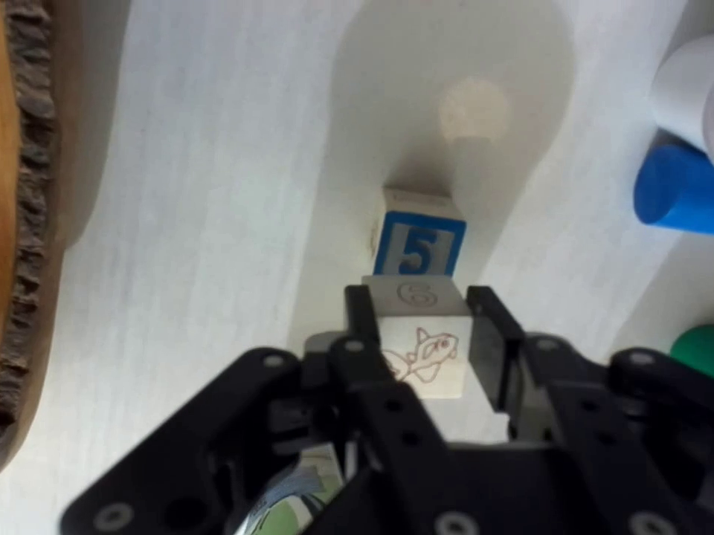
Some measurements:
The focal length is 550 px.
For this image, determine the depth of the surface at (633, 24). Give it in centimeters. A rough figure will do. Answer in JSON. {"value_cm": 20}
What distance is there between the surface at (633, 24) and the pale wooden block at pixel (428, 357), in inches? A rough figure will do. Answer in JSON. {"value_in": 5}
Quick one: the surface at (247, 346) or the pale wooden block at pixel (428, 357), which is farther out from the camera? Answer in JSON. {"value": "surface at (247, 346)"}
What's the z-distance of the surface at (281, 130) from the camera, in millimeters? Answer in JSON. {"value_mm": 209}
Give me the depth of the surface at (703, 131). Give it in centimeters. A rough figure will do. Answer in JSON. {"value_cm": 17}
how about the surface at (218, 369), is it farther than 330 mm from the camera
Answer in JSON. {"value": false}
